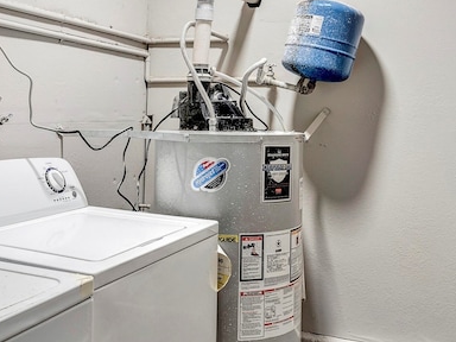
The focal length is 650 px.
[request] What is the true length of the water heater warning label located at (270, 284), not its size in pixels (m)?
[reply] 0.378 m.
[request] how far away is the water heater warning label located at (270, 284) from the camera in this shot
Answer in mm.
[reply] 2276 mm.
